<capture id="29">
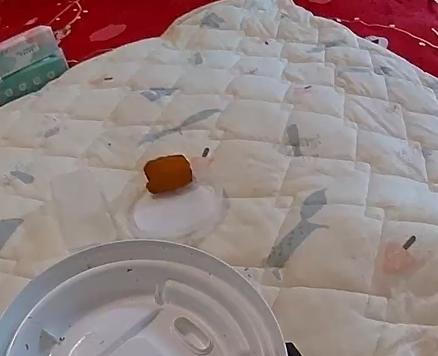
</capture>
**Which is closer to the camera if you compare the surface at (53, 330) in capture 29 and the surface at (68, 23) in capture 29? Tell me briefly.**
the surface at (53, 330) in capture 29

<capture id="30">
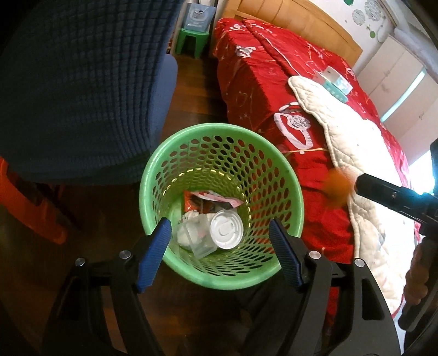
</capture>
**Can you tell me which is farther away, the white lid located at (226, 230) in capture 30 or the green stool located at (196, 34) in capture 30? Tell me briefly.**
The farther one is the green stool.

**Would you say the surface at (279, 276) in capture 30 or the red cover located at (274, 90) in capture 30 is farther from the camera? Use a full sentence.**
The red cover located at (274, 90) in capture 30, it's more distant.

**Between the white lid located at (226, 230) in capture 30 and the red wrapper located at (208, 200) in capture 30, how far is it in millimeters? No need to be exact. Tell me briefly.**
Roughly 83 millimeters in a straight line.

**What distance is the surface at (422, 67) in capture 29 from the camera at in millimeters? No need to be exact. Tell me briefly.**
About 518 millimeters.

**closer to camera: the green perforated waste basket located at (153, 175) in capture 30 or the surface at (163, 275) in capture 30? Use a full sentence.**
The nearer one is the green perforated waste basket located at (153, 175) in capture 30.

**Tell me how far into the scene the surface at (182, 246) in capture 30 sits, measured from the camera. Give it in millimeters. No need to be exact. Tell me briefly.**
It's roughly 363 millimeters from the lens.

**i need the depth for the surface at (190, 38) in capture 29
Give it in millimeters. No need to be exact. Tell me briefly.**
The depth is 638 millimeters.

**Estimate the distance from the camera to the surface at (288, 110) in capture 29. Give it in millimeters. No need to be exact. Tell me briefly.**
Maybe 432 millimeters.

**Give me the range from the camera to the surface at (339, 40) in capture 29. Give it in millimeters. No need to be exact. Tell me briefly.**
It's 594 millimeters away.

